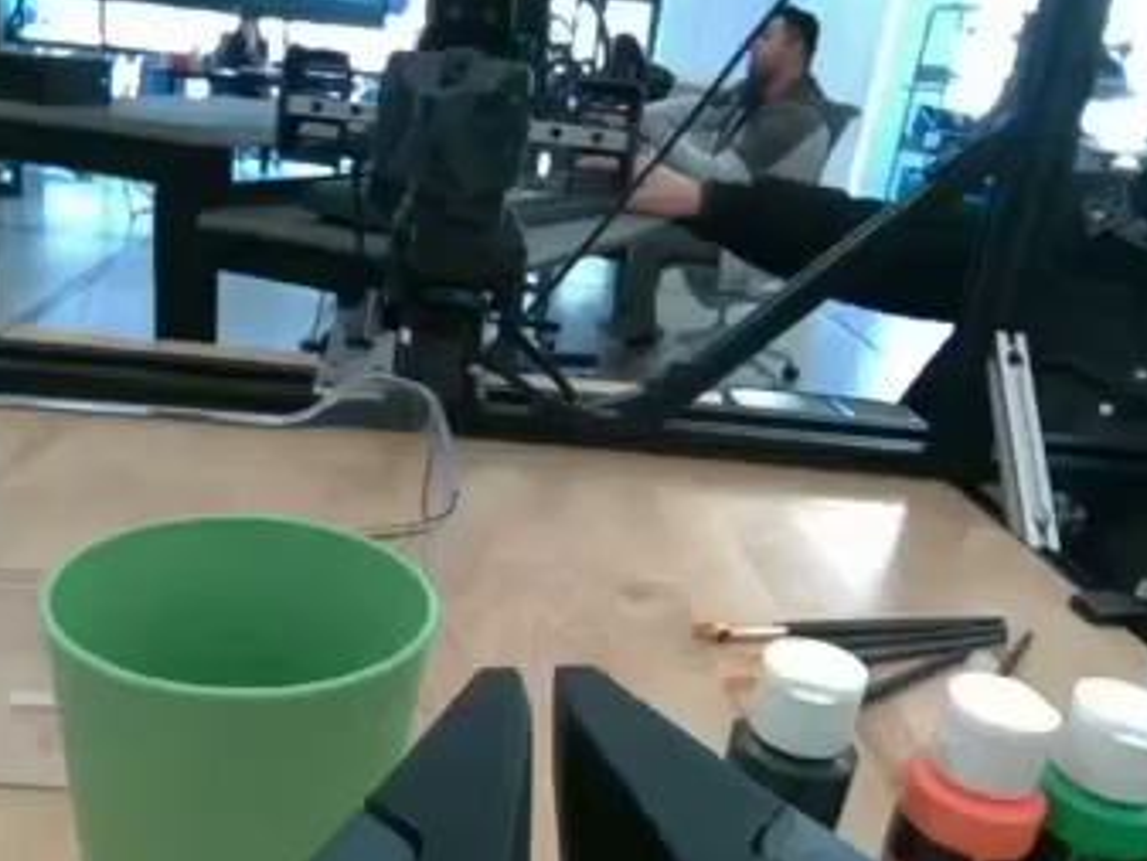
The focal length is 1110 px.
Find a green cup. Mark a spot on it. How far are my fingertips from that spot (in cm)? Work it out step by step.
Where the fingertips would meet: at (530, 704), depth ≈ 11.0 cm
Green cup: at (239, 624), depth ≈ 27.6 cm
Ahead = object depth - fingertip depth = 27.6 - 11.0 = 16.6 cm
Right of the fingertips ≈ -5.7 cm
Down from the fingertips ≈ 0.9 cm
Straight-line distance = √(ahead² + right² + down²) = √(16.6² + (-5.7)² + 0.9²) = 17.6 cm
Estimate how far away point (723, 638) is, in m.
0.51
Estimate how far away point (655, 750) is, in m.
0.08
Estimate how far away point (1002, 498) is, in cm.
71.2
